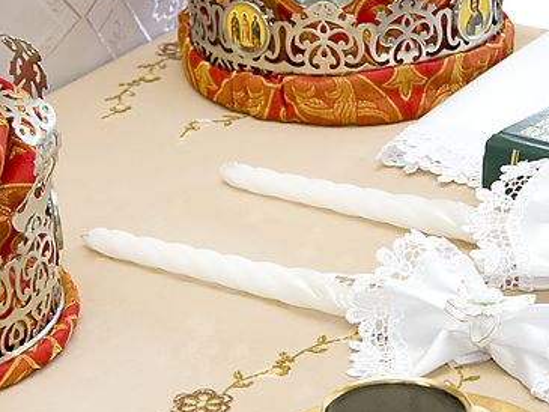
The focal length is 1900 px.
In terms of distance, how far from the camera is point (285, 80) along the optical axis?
1766 millimetres

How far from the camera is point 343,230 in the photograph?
1.55m

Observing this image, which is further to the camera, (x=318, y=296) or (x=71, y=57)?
(x=71, y=57)

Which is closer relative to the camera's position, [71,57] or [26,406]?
[26,406]

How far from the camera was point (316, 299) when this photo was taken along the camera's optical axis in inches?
55.5

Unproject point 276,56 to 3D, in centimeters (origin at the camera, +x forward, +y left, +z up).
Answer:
(177, 0, 14)

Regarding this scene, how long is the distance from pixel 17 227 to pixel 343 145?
50 cm

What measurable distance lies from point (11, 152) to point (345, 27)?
1.68 ft

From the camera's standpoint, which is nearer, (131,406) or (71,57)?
(131,406)

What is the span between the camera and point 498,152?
1554 mm

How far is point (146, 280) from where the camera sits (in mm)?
1480

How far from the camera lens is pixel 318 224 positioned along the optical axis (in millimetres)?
1562

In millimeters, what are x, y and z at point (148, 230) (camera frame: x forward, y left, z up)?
(1563, 104, -20)

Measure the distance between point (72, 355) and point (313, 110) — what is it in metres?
0.48

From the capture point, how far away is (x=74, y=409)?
1.29 metres

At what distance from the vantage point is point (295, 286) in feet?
4.66

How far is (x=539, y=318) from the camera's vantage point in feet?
4.25

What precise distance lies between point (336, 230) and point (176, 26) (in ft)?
1.96

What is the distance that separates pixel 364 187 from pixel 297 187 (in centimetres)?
7

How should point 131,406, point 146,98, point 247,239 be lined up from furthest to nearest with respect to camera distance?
point 146,98 → point 247,239 → point 131,406

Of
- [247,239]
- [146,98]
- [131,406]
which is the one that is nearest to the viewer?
[131,406]

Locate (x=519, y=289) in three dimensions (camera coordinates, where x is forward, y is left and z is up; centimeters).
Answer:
(142, -18, -6)
